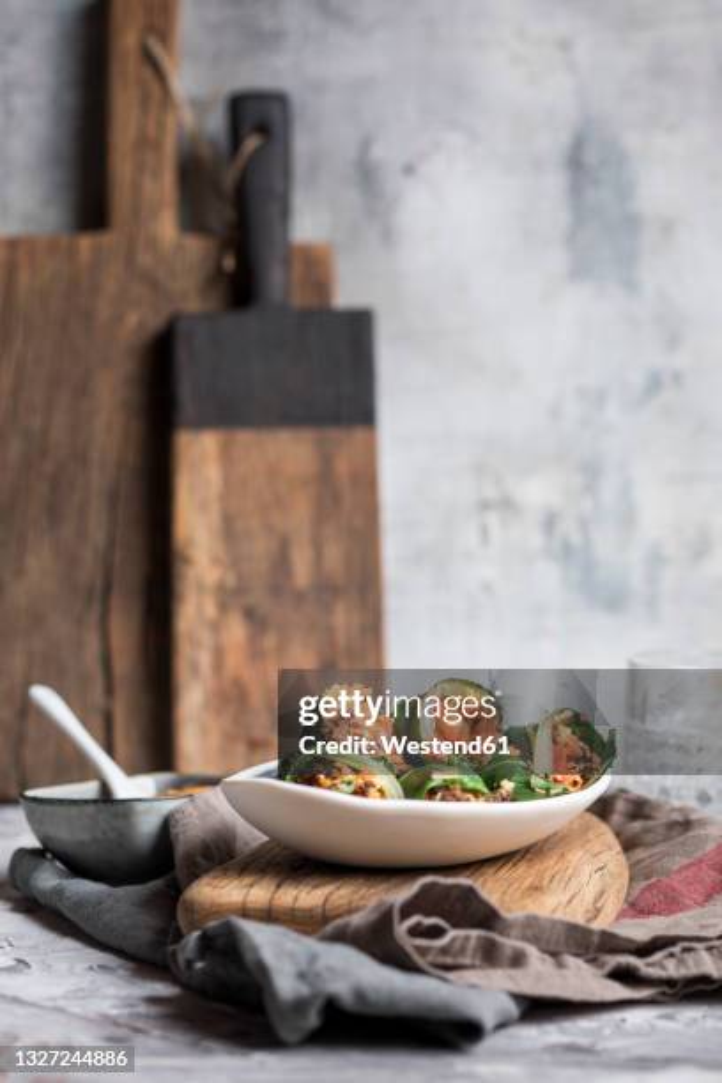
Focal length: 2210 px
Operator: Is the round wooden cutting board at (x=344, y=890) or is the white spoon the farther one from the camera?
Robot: The white spoon.
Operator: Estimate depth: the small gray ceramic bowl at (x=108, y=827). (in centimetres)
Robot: 119 cm.
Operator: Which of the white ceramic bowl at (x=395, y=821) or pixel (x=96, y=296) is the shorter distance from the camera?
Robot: The white ceramic bowl at (x=395, y=821).
